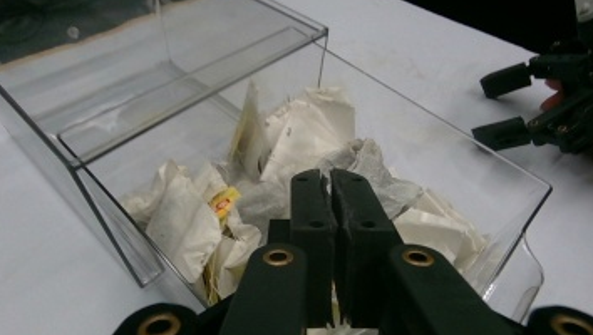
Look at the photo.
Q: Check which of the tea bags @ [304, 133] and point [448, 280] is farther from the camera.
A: tea bags @ [304, 133]
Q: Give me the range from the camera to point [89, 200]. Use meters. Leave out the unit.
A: 0.146
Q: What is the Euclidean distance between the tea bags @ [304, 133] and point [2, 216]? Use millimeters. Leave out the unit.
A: 212
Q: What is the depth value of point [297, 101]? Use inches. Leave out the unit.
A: 8.7
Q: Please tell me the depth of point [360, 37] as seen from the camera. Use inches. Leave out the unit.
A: 17.1
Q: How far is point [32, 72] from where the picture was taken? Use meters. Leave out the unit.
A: 0.278
